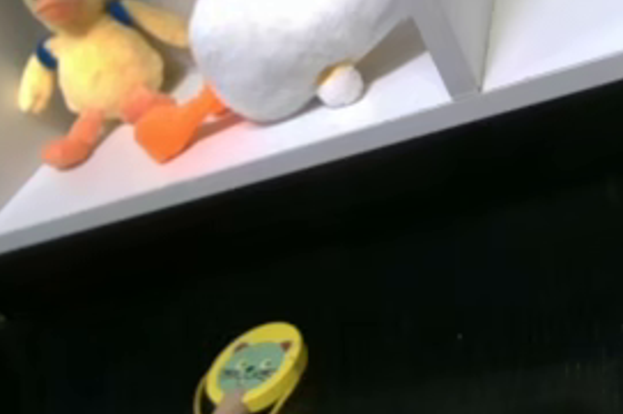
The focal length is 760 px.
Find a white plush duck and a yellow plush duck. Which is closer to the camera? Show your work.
White plush duck: pixel (286, 24), depth ≈ 34.1 cm
Yellow plush duck: pixel (97, 56), depth ≈ 45.6 cm
Compare the depths: 34.1 < 45.6
Answer: white plush duck
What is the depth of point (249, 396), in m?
0.335
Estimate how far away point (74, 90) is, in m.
0.461
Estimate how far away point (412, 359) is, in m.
0.328
